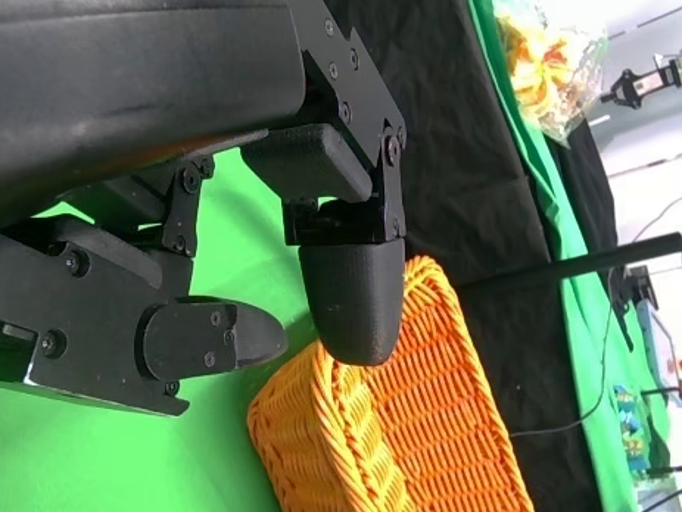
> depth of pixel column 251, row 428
32.9 centimeters
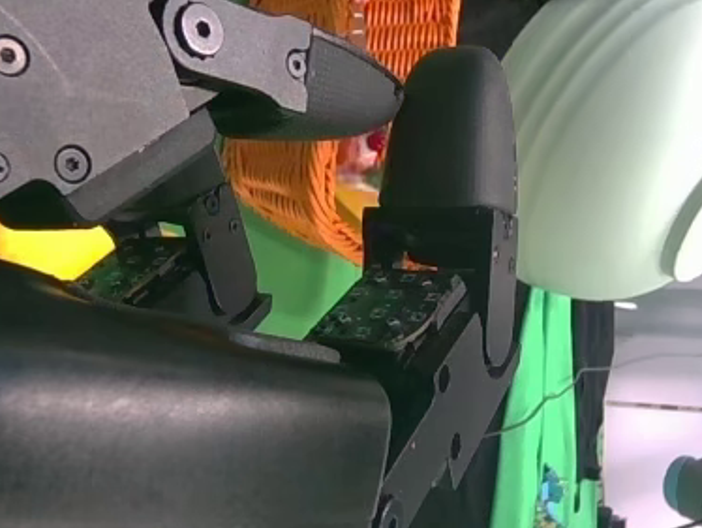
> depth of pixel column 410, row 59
56.0 centimeters
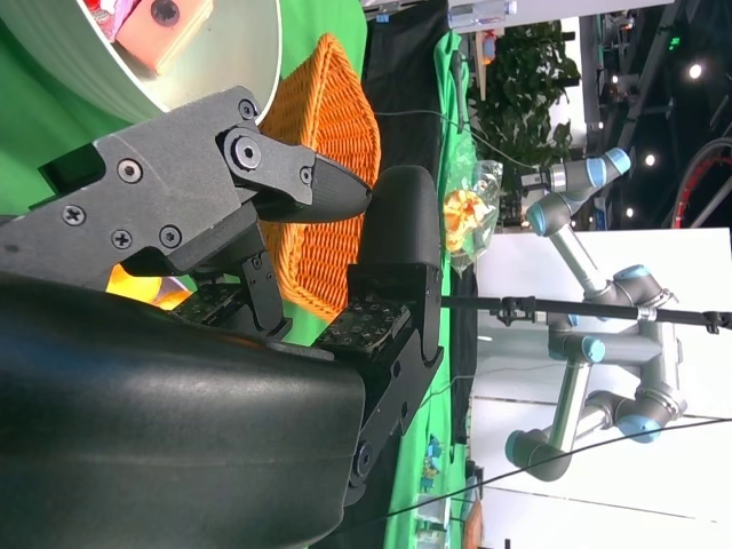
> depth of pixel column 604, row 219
462.7 centimeters
